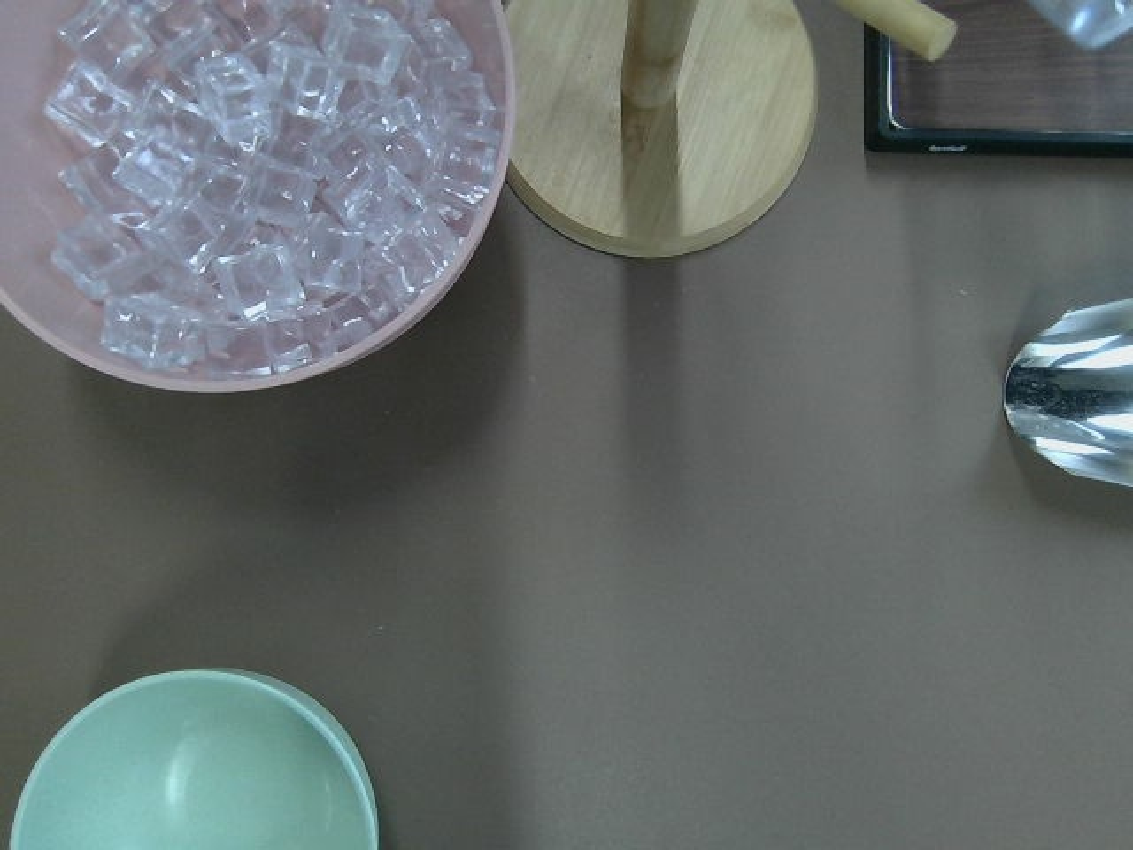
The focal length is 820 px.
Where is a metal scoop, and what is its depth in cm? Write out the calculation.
Position in the image: (1073, 413)
Opposite edges: (1068, 312), (1068, 471)
Size in the image = 471 − 312 = 159 px
True size ≈ 6.9 cm
Distance = focal length × true size ÷ size in the image = 820 × 6.9 ÷ 159 = 35.6 cm
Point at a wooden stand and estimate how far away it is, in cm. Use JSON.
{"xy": [659, 169], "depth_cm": 36.3}
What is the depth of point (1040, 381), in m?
0.358
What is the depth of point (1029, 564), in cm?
36.4
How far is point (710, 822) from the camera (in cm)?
35.8
